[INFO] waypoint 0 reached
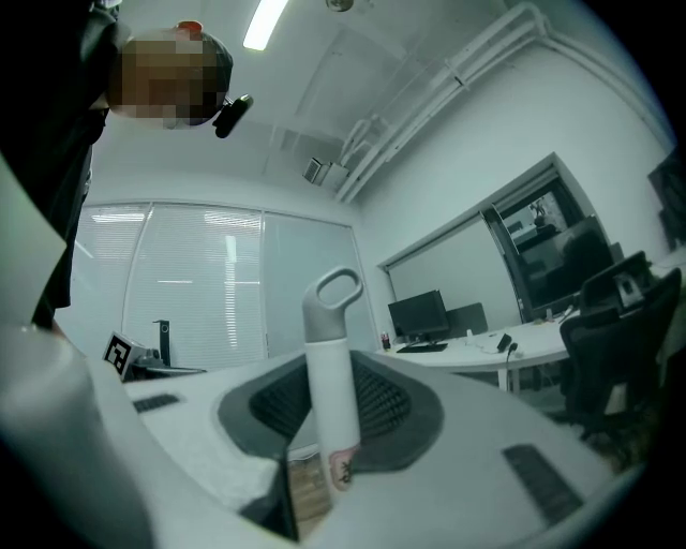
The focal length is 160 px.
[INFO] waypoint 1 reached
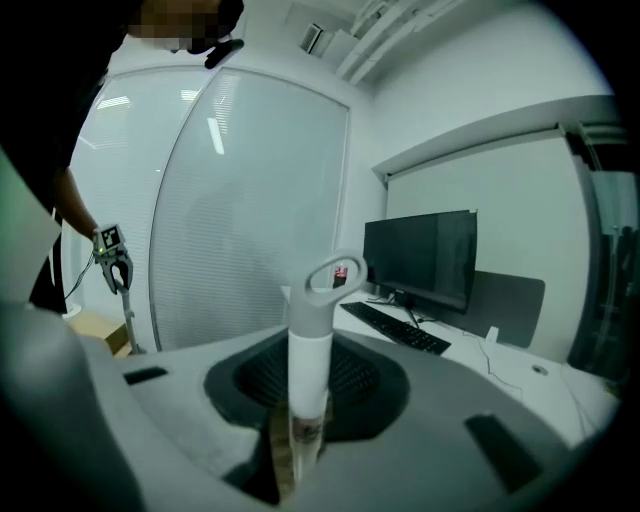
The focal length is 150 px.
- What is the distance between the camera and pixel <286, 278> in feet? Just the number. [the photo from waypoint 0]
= 4.8
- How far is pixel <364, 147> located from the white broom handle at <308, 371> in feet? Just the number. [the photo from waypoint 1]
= 4.8
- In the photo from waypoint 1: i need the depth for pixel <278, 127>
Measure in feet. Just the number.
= 2.7
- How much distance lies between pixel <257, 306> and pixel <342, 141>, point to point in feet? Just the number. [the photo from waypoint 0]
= 8.2
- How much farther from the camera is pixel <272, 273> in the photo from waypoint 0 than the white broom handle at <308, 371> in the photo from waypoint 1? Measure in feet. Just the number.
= 4.4
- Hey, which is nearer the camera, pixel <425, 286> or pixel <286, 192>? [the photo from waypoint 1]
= pixel <425, 286>
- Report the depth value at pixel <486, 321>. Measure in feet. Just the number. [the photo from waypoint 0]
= 3.2
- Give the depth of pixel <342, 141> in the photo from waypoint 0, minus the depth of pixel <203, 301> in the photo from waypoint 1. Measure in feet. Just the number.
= 4.2
